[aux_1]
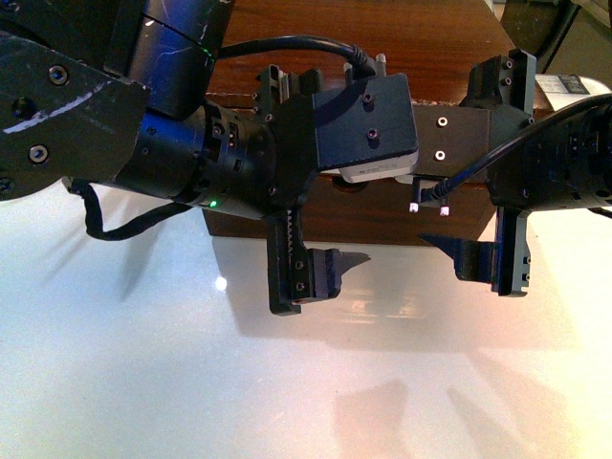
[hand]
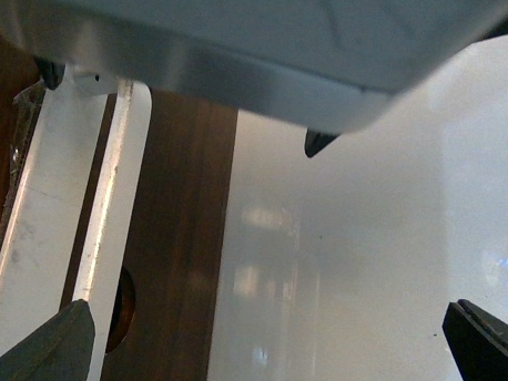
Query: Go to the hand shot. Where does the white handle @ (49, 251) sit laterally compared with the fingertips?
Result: 7.1cm left.
